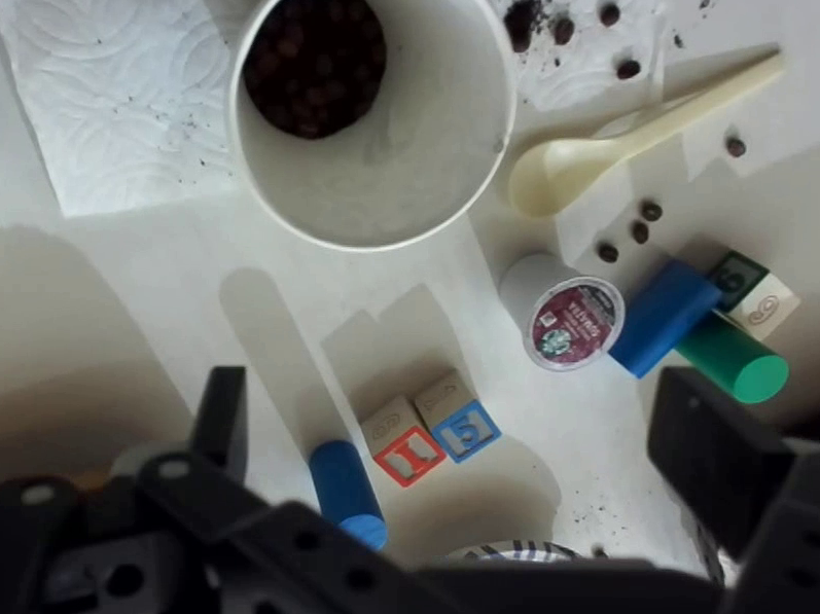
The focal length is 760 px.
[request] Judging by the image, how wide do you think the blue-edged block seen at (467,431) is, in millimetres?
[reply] About 30 millimetres.
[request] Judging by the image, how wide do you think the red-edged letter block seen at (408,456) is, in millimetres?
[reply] About 31 millimetres.
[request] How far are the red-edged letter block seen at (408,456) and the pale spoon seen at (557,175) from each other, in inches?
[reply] About 6.2 inches.
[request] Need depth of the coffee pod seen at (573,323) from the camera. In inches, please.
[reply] About 13.8 inches.
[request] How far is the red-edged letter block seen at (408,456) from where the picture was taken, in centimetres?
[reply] About 39.0 centimetres.
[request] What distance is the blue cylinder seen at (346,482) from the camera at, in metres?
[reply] About 0.384 metres.
